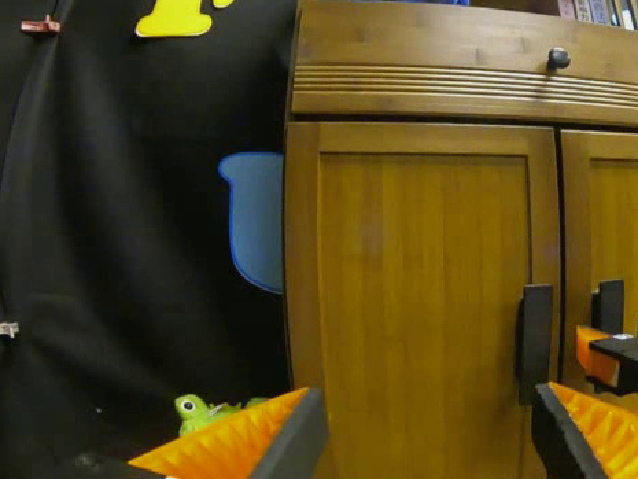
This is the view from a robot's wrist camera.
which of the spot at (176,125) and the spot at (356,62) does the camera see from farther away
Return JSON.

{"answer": "spot at (176,125)"}

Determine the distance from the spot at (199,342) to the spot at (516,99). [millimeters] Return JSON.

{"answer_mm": 805}

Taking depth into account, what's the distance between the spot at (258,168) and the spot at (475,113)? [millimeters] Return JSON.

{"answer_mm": 544}

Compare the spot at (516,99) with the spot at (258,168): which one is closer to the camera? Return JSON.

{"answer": "spot at (516,99)"}

